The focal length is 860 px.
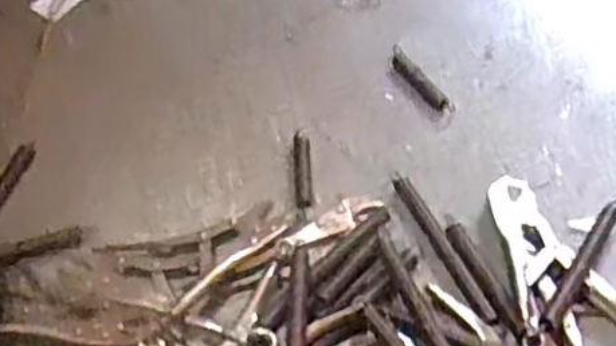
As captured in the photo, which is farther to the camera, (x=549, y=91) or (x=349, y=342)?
(x=549, y=91)

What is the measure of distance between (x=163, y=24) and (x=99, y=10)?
89 mm

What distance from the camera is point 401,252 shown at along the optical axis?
37.15 inches

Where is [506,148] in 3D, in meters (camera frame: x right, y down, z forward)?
(0.241, -0.030, 1.060)

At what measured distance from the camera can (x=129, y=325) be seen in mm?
834

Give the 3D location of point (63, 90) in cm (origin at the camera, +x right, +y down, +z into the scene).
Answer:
(-30.7, -10.4, 108.1)

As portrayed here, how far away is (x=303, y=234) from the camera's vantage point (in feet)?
3.109

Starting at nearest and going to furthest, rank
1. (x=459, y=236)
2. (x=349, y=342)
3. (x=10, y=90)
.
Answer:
(x=349, y=342)
(x=459, y=236)
(x=10, y=90)

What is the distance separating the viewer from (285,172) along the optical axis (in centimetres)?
101.2

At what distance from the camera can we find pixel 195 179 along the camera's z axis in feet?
3.323

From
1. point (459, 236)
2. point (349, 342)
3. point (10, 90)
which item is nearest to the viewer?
point (349, 342)

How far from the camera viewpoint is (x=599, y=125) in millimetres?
1081

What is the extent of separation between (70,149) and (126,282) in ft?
0.719

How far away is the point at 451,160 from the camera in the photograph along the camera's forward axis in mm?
1045

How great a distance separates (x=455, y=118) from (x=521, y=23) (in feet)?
0.630

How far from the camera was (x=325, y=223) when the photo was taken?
3.154 feet

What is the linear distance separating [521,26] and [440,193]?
0.995 ft

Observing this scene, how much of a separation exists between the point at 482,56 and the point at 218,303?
485 mm

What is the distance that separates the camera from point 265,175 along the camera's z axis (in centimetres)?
101.2

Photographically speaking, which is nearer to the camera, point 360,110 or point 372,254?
point 372,254

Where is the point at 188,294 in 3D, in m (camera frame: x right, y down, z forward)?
(-0.123, 0.125, 0.885)

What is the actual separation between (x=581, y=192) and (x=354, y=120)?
0.928ft
